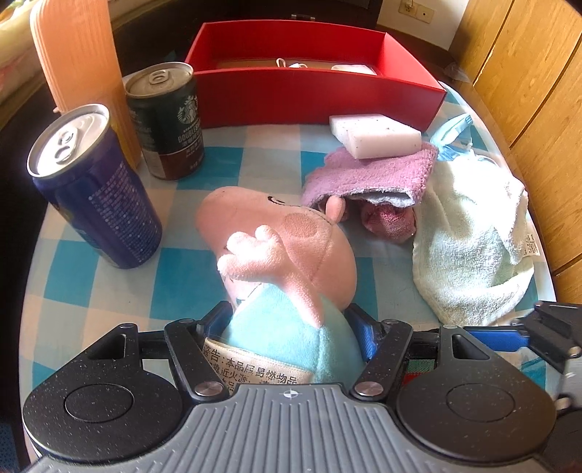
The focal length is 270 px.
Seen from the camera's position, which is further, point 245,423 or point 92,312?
point 92,312

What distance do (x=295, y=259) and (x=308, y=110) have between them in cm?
20.3

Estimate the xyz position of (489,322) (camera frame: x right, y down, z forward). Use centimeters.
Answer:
(17.7, 6.7, 18.7)

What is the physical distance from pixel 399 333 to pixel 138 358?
3.45 inches

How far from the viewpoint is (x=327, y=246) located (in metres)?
0.13

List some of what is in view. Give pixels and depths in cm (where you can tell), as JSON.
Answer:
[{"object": "orange ribbed cylinder", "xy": [80, 54]}, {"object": "blue mask", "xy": [454, 134], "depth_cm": 24.3}, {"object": "purple cloth", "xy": [382, 174], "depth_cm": 17.3}, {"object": "blue can", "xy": [95, 189], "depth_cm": 10.7}, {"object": "red box", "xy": [312, 91], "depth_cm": 23.5}, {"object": "white sponge", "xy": [374, 134], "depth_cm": 19.7}]

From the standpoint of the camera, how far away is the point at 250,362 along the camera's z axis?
0.09m

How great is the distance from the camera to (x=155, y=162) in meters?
0.20

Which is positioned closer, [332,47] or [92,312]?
[92,312]

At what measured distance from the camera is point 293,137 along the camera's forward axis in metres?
0.26

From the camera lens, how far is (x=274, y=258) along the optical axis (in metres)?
0.10

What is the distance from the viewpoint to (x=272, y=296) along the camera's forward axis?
0.351 feet

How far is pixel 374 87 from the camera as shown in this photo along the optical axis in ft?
0.77

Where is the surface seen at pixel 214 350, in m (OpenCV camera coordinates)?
(-0.029, 0.039, 0.095)

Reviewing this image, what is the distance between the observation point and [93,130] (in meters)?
0.10

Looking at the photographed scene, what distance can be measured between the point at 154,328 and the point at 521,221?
1.022ft

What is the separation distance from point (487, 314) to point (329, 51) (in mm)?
408
